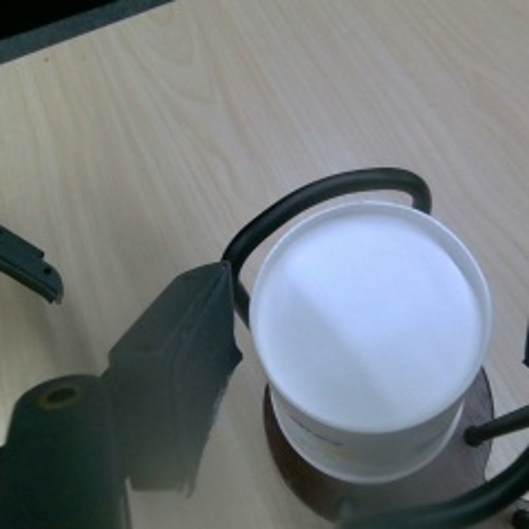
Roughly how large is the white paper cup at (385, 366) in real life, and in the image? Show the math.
True size ≈ 7.9 cm
Opposite edges: (340, 206), (415, 471)
Size in the image = √((415 - 340)² + (471 - 206)²) = 275 px
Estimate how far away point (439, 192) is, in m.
0.283
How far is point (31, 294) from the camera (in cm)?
26.9
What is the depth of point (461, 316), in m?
0.114
